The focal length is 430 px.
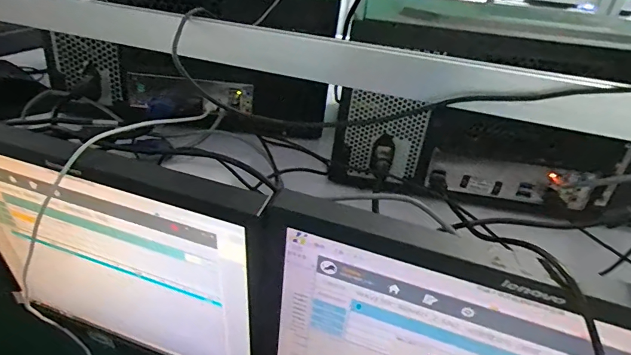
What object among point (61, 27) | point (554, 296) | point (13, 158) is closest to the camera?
point (554, 296)

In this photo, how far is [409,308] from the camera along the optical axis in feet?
1.082

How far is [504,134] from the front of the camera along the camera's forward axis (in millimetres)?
435

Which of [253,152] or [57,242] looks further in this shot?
[253,152]

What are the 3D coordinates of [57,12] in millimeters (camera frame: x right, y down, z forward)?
(-201, -128, 327)

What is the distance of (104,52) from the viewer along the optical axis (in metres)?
0.511

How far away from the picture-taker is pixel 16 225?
17.22 inches

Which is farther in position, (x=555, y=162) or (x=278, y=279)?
(x=555, y=162)

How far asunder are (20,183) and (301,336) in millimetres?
305

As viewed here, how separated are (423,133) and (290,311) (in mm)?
217

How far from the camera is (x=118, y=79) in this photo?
529 mm

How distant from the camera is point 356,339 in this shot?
369 mm

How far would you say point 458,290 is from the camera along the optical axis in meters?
0.307

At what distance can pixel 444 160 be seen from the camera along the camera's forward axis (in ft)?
1.479

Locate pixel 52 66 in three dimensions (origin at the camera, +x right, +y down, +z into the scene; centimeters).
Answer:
(-32.0, -13.6, 50.9)

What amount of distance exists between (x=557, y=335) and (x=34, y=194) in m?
0.455

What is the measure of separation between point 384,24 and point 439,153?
0.451ft

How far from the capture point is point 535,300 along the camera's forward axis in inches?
11.23

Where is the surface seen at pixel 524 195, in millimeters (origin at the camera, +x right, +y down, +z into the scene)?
(212, 19, 457)

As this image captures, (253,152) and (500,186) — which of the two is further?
(253,152)

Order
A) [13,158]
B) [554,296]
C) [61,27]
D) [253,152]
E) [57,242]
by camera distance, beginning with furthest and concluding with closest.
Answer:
[253,152] → [57,242] → [13,158] → [61,27] → [554,296]

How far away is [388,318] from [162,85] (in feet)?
1.280

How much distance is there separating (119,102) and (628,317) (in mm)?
543
